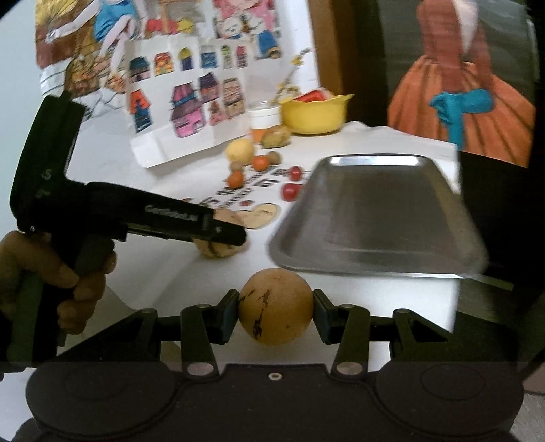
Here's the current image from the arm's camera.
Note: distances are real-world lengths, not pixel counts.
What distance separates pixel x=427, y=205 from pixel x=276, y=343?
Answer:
261 mm
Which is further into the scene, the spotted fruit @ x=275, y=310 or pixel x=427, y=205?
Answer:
pixel x=427, y=205
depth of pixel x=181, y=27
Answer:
366 mm
